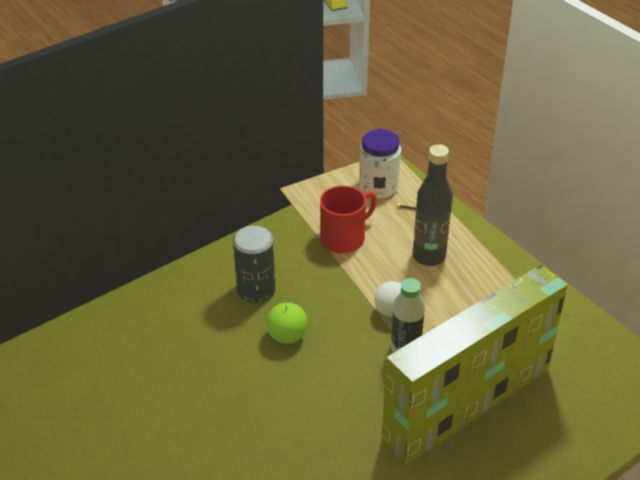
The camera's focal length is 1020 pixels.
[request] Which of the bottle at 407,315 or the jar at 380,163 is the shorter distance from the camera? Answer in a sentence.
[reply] Weighing the bottle at 407,315 against the jar at 380,163 for camera distance, the nearer is the bottle.
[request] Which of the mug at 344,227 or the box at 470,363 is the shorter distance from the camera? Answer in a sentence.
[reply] Weighing the mug at 344,227 against the box at 470,363 for camera distance, the nearer is the box.
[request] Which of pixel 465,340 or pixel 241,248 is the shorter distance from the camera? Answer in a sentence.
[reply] Weighing pixel 465,340 against pixel 241,248 for camera distance, the nearer is pixel 465,340.
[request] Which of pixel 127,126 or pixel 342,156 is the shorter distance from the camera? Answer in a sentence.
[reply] Weighing pixel 127,126 against pixel 342,156 for camera distance, the nearer is pixel 127,126.
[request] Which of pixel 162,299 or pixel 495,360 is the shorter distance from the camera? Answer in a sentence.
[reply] Weighing pixel 162,299 against pixel 495,360 for camera distance, the nearer is pixel 495,360.
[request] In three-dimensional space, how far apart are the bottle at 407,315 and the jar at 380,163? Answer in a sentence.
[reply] Taking depth into account, the bottle at 407,315 and the jar at 380,163 are 0.39 m apart.
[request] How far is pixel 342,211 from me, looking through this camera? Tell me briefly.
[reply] Pixel 342,211 sits 1.84 m from the camera.
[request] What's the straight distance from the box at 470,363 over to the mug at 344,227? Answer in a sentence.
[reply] The box at 470,363 and the mug at 344,227 are 0.42 m apart.
